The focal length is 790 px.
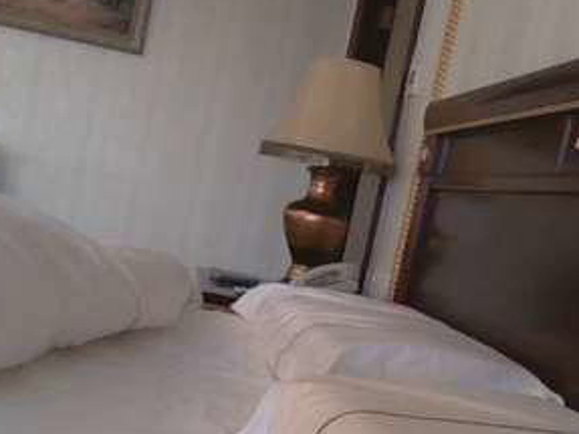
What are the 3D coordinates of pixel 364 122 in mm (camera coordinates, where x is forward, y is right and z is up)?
(2419, 228, 284)

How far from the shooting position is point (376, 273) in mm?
2509

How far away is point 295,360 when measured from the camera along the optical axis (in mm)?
1259

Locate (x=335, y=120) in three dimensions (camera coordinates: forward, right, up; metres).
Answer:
(2.399, 0.141, 0.288)

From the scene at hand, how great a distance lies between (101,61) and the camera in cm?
368.4

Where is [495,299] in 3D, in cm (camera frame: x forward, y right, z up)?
(151.5, 39.9, -16.0)

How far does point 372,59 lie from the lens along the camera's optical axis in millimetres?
3697

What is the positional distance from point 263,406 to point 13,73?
3.107 m

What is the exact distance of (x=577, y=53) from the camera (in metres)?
1.486

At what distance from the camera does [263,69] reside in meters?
3.789

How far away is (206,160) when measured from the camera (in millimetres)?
3770

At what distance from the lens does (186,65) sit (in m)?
3.738

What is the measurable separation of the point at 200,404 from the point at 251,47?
2930 millimetres

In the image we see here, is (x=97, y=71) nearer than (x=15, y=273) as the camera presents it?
No

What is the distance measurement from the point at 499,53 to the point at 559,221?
26.82 inches

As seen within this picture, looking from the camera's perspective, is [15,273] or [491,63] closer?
[15,273]

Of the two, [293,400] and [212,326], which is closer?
[293,400]

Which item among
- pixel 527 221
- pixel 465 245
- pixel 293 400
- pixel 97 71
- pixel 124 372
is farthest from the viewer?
pixel 97 71

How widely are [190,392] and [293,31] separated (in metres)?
2.937

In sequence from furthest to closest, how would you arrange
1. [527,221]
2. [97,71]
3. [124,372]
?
[97,71]
[527,221]
[124,372]

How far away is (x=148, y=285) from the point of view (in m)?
1.360

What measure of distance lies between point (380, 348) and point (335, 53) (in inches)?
112.18

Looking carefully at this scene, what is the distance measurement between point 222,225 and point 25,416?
115.70 inches
